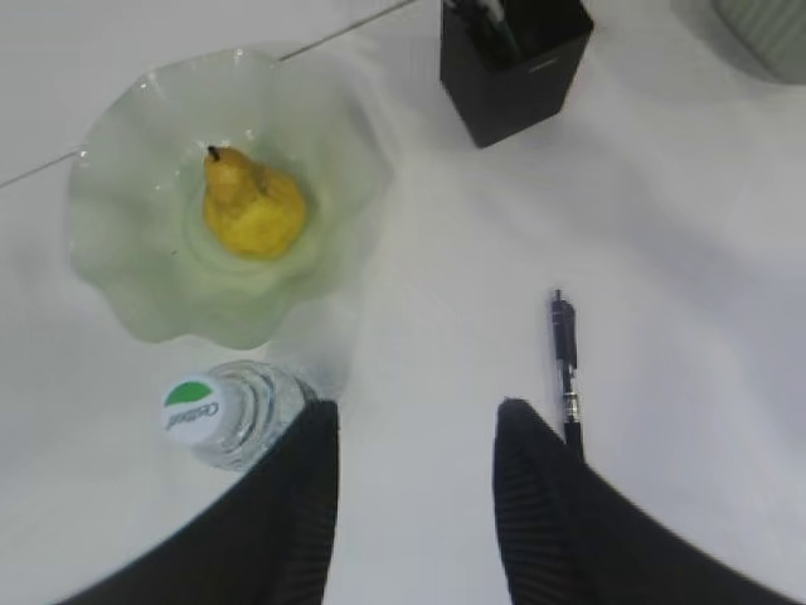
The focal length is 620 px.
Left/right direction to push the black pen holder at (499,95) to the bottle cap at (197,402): left.
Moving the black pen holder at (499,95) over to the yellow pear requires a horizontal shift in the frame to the left.
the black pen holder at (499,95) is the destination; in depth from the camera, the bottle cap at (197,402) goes farther
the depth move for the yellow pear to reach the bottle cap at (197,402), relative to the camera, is closer
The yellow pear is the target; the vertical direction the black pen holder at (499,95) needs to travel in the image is down.
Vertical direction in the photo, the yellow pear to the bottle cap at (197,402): down.
